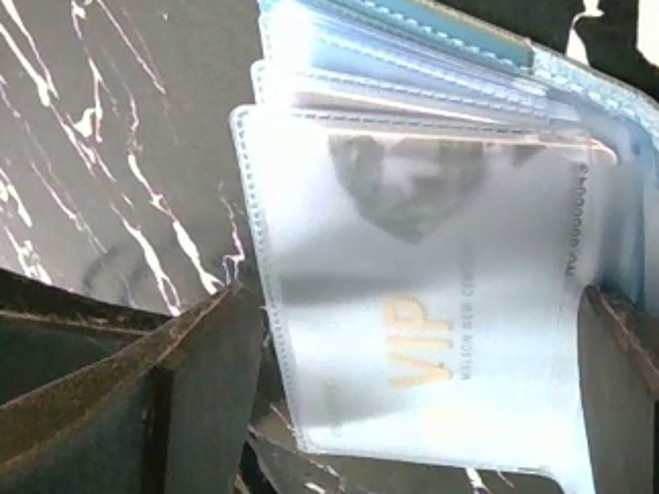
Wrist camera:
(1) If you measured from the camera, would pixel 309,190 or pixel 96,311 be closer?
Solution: pixel 309,190
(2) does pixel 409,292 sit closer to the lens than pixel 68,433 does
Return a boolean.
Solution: false
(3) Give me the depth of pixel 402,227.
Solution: approximately 141 mm
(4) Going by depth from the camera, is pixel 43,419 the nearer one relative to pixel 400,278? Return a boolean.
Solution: true
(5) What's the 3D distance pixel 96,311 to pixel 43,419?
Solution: approximately 92 mm
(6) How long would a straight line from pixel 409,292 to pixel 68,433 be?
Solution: approximately 74 mm
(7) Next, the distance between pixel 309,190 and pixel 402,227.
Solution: approximately 16 mm
